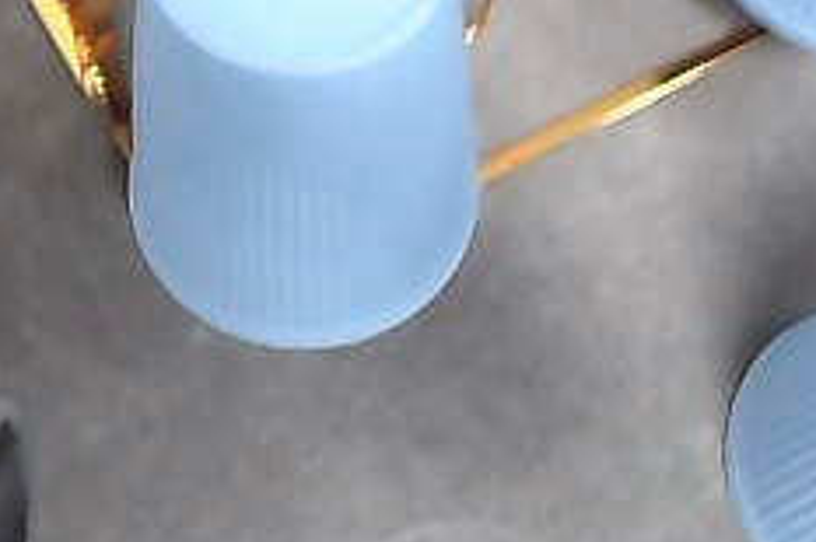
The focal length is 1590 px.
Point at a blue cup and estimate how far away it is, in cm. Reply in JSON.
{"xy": [302, 176], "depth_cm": 29.9}
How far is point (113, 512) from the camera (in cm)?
38.3
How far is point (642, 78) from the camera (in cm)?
44.8
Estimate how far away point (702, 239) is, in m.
0.431
